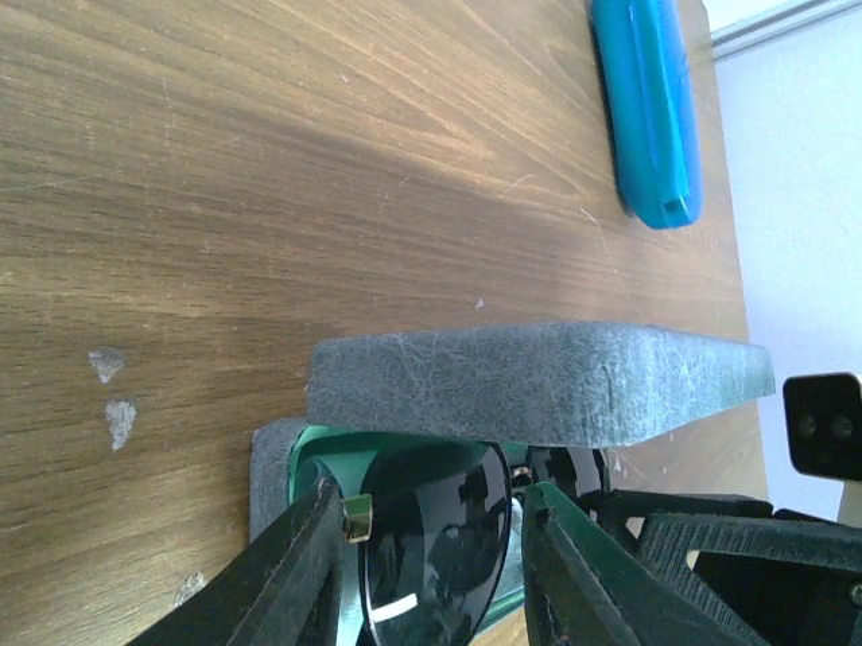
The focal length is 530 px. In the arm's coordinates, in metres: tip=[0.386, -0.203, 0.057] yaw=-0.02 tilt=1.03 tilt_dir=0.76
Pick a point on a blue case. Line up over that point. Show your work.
Blue case: pixel (641, 47)
Going straight down, the gripper lands at: (371, 511)
Offset right in the image ≈ 0.197 m
Offset up in the image ≈ 0.226 m
Image right, in the arm's axes = (cos(yaw), sin(yaw)) = (cos(-0.02), sin(-0.02)) = (1.000, -0.020)
Image up, in the arm's axes = (-sin(yaw), cos(yaw)) = (0.020, 1.000)
Move = offset right × image right + offset up × image up = 0.197 × (1.000, -0.020) + 0.226 × (0.020, 1.000) = (0.202, 0.222) m
New position = tip + move = (0.386, -0.203) + (0.202, 0.222) = (0.588, 0.019) m
Distance to move = √(0.202² + 0.222²) = 0.300 m
Lined up before moving (within 0.02 m)? 0.300 ≥ 0.02, so no
